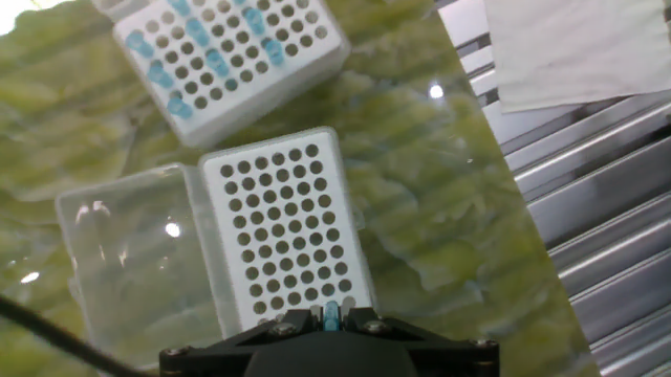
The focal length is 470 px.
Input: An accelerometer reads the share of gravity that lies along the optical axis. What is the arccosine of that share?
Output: 3°
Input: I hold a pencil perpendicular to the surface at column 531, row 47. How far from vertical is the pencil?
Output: 1°
